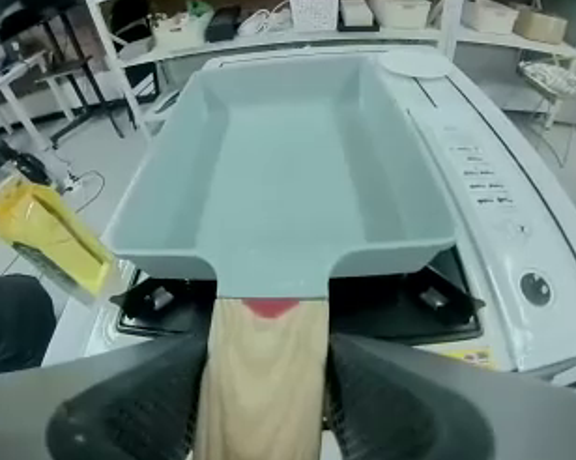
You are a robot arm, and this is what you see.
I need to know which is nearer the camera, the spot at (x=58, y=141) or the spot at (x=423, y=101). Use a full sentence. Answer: Looking at the spot at (x=58, y=141) and the spot at (x=423, y=101), the camera sits closer to the spot at (x=423, y=101).
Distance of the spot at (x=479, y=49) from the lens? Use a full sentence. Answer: The estimated depth of the spot at (x=479, y=49) from the camera is 5.6 feet.
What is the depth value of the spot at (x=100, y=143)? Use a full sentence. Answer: The camera is separated from the spot at (x=100, y=143) by 6.3 feet.
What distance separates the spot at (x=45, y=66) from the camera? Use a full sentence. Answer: Looking through the camera, the spot at (x=45, y=66) is about 5.9 feet away.
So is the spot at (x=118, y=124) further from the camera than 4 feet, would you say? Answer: yes
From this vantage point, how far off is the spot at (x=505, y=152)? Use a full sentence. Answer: As far as I can tell, the spot at (x=505, y=152) is 1.2 feet from the camera.
